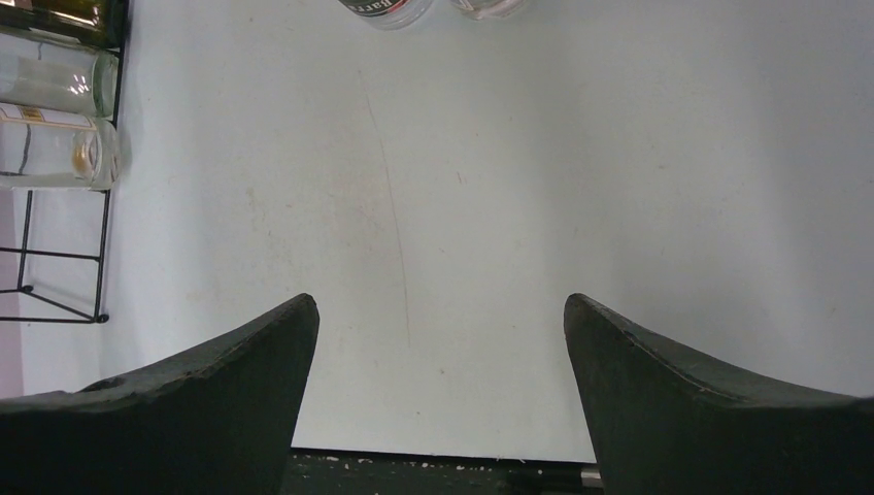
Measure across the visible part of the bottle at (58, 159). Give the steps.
Physical span ≈ 8.7 cm
Opposite edges: (58, 187), (59, 111)
Apparent span = √((59 − 58)² + (187 − 111)²) = 76 px
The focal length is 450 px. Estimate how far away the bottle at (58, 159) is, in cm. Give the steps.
Distance from the camera = focal length × physical span / apparent span = 450 × 8.7 / 76 = 51.5 cm
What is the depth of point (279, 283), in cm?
45.4
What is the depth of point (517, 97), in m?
0.354
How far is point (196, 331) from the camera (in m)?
0.506
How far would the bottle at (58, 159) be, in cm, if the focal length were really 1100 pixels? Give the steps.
Distance from the camera = focal length × physical span / apparent span = 1100 × 8.7 / 76 = 125.9 cm
